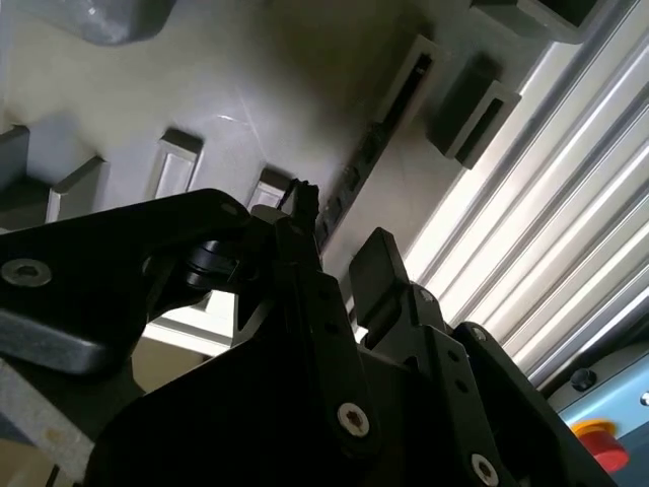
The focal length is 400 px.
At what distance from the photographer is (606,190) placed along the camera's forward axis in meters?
0.218

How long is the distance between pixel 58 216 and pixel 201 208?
0.331ft

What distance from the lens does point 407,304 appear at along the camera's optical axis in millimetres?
112

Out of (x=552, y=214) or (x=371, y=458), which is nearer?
(x=371, y=458)

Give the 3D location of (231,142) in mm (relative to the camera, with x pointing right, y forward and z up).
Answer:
(-43, 187, 47)

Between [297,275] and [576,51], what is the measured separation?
178 millimetres

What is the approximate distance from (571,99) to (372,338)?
0.161 m

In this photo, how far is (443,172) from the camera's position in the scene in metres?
0.201

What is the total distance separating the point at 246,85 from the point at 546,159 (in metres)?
0.155

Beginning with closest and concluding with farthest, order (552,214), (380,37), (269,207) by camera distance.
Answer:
(269,207) → (380,37) → (552,214)

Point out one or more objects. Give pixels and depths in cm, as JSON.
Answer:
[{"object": "ram", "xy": [367, 152], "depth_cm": 18.0}]

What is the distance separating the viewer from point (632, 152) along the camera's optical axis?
0.680 ft

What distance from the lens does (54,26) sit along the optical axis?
0.527 ft

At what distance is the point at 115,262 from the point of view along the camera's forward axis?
0.076 meters

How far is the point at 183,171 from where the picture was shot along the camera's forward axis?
187 millimetres

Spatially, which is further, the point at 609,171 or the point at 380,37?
the point at 609,171

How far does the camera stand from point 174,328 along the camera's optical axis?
259 millimetres

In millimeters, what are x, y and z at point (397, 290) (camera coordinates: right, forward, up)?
(22, 121, -14)
